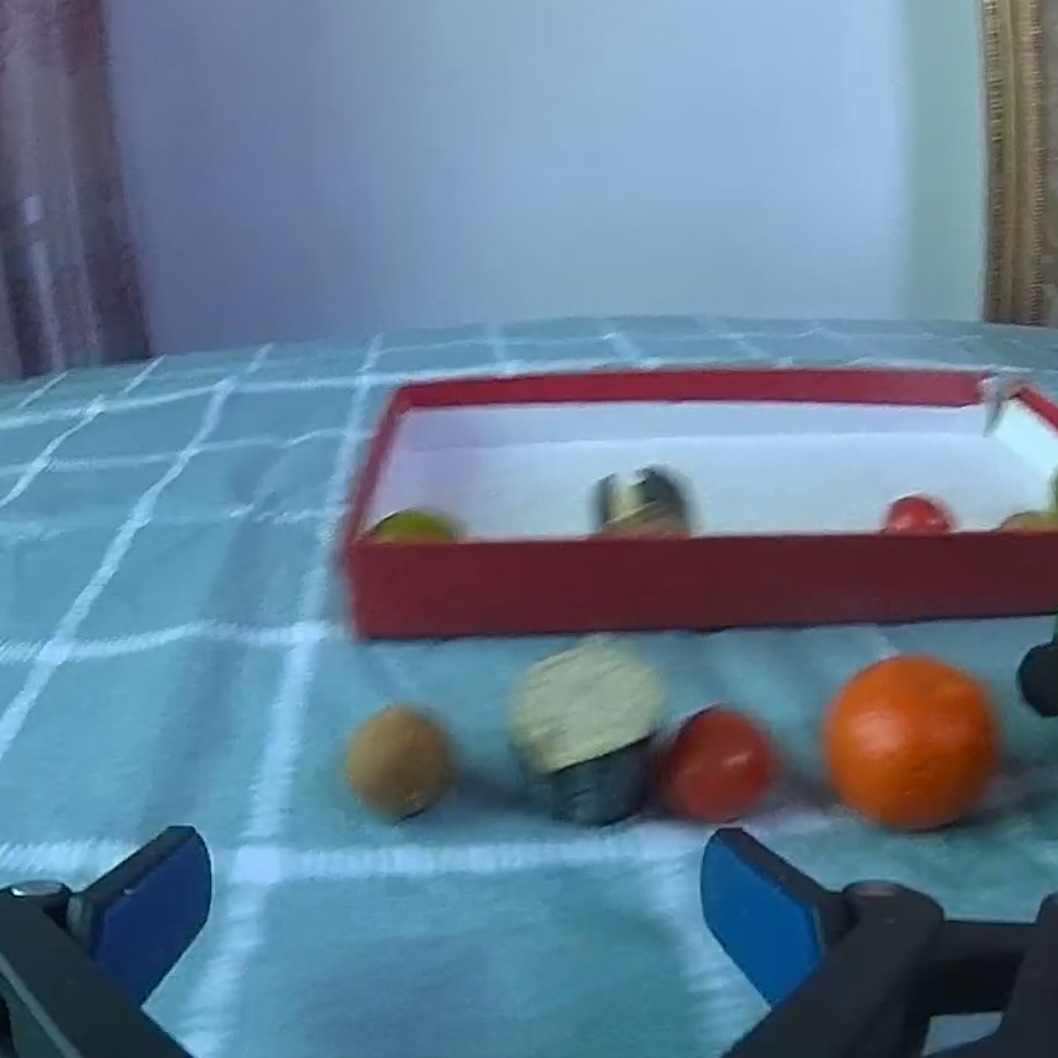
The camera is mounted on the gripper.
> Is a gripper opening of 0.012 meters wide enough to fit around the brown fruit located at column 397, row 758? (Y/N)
N
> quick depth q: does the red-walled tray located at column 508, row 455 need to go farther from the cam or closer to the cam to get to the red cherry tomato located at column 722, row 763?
Closer
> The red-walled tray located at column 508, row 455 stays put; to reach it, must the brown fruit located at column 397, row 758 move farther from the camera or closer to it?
Farther
